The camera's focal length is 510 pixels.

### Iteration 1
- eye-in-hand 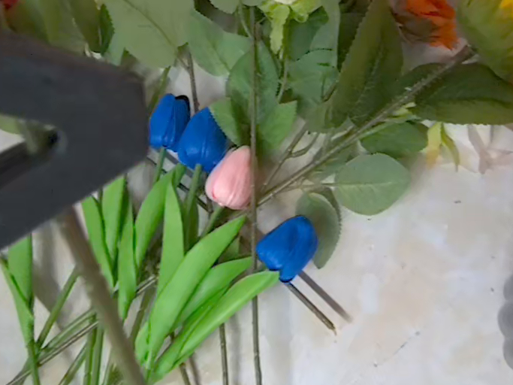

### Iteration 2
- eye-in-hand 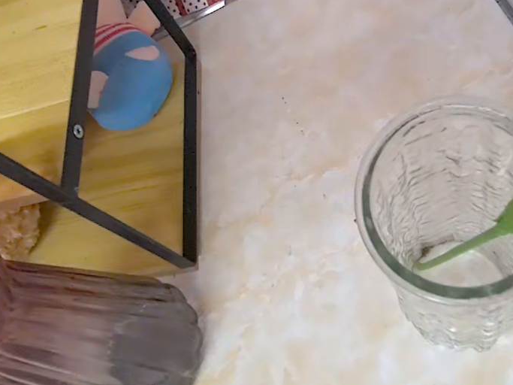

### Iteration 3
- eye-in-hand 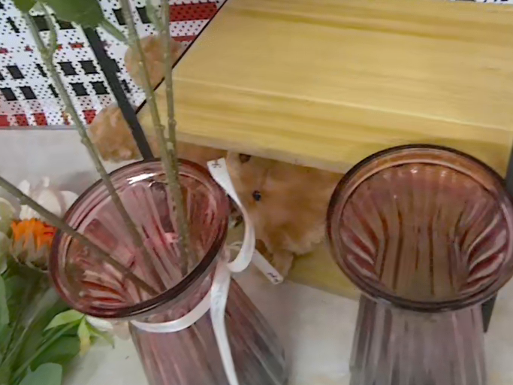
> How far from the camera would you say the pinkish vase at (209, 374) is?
333mm
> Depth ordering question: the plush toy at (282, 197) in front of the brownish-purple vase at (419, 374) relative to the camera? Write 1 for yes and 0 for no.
0
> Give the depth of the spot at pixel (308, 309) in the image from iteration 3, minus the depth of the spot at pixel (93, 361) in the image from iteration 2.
165mm
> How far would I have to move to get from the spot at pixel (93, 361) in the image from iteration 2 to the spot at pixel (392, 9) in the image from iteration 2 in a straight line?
368mm
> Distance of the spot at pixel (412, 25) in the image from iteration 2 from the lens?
444mm
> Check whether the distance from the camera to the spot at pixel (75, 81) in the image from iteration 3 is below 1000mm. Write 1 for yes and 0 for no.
1
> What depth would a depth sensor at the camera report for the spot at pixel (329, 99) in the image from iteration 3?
380mm
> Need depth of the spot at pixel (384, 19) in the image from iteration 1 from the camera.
323mm
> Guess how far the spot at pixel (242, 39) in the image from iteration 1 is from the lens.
397mm
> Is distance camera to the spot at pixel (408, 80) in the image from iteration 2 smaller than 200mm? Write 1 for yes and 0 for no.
0
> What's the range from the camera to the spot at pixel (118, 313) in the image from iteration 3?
257mm
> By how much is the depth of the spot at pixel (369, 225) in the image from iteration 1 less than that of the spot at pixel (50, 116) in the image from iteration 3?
405mm
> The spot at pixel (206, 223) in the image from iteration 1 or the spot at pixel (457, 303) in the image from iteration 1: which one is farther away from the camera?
the spot at pixel (206, 223) in the image from iteration 1
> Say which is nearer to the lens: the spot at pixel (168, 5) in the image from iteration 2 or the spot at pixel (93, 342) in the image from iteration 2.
the spot at pixel (93, 342) in the image from iteration 2
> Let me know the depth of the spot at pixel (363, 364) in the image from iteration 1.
338mm
